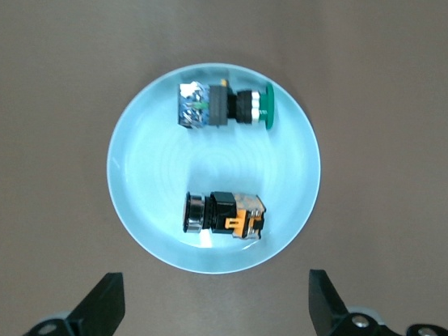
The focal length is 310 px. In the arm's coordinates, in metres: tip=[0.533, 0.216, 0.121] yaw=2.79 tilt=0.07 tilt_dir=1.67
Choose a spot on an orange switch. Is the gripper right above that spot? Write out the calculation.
Orange switch: at (223, 214)
Going straight down, the gripper lands at: (221, 218)
Error right in the image: about 0.002 m
Error up in the image: about 0.003 m
Image right, in the arm's axes = (cos(yaw), sin(yaw)) = (cos(2.79), sin(2.79)) = (-0.939, 0.344)
Image up, in the arm's axes = (-sin(yaw), cos(yaw)) = (-0.344, -0.939)
Move = error right * image right + error up * image up = 0.002 * (-0.939, 0.344) + 0.003 * (-0.344, -0.939) = (-0.003, -0.002) m
Goal = tip + move = (0.533, 0.216) + (-0.003, -0.002) = (0.530, 0.214) m
Length of the move = sqrt((-0.003)^2 + (-0.002)^2) = 0.004 m
Lined up (within 0.02 m)? 0.004 < 0.02, so yes
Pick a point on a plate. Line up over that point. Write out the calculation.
Plate: at (293, 173)
Going straight down, the gripper lands at: (221, 218)
Error right in the image: about 0.067 m
Error up in the image: about 0.028 m
Image right, in the arm's axes = (cos(yaw), sin(yaw)) = (cos(2.79), sin(2.79)) = (-0.939, 0.344)
Image up, in the arm's axes = (-sin(yaw), cos(yaw)) = (-0.344, -0.939)
Move = error right * image right + error up * image up = 0.067 * (-0.939, 0.344) + 0.028 * (-0.344, -0.939) = (-0.073, -0.003) m
Goal = tip + move = (0.533, 0.216) + (-0.073, -0.003) = (0.460, 0.213) m
Length of the move = sqrt((-0.073)^2 + (-0.003)^2) = 0.073 m
Lined up before moving (within 0.02 m)? 0.073 >= 0.02, so no
